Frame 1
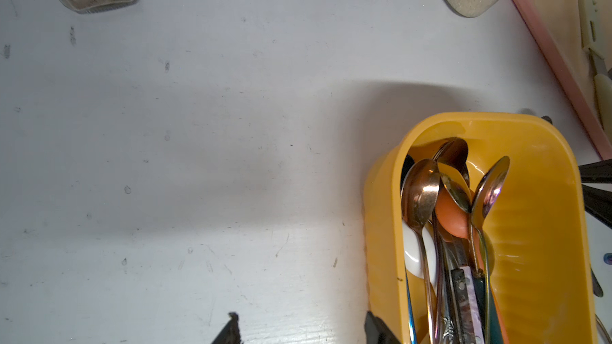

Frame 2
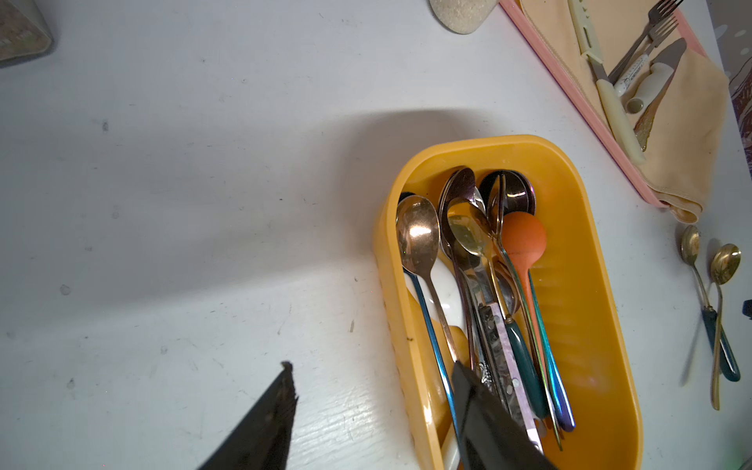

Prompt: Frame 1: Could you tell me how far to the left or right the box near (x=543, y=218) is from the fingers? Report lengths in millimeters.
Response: right: 205 mm

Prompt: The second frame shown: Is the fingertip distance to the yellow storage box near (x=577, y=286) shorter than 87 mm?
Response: no

